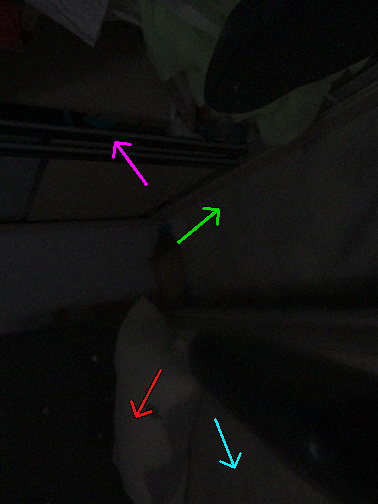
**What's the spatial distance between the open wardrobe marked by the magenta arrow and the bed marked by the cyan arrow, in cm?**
87.1

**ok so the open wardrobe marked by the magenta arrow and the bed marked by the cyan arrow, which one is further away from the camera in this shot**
open wardrobe

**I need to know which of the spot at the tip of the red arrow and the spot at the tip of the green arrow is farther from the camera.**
spot at the tip of the green arrow

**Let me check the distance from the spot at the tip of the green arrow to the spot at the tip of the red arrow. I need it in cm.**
85.2

